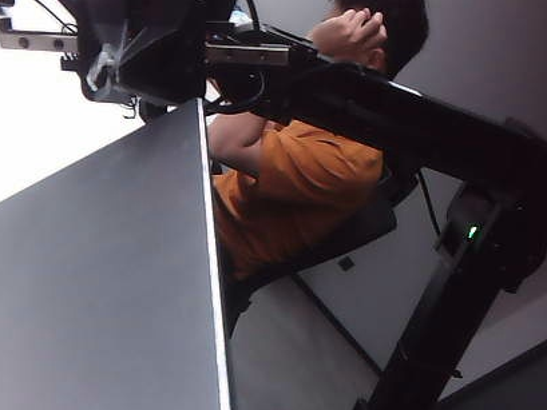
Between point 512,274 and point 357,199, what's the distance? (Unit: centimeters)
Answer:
Roughly 77.5 cm in a straight line.
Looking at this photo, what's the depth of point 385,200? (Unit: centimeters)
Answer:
146.8 cm.
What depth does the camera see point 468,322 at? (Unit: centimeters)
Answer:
Approximately 53.2 cm.
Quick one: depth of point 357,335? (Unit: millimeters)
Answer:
Estimated at 3757 mm.
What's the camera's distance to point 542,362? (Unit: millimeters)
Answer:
3273 mm or so.
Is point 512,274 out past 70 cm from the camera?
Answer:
no
